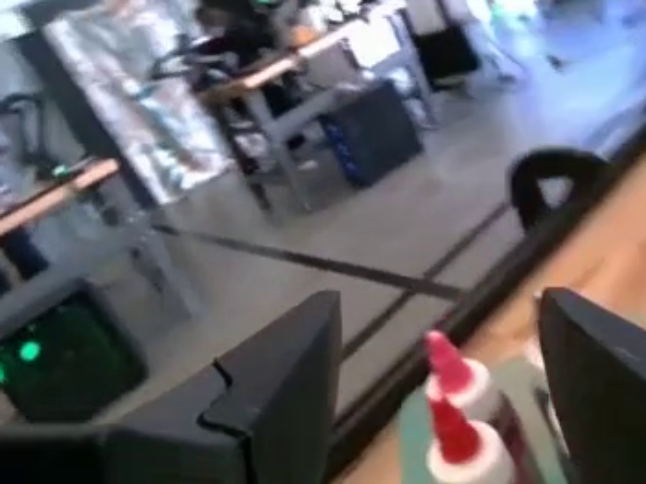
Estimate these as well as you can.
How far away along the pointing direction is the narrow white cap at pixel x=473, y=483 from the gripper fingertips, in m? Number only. 0.06
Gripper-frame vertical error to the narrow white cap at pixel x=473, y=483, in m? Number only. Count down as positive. 0.10
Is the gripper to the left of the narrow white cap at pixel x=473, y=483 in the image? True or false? true
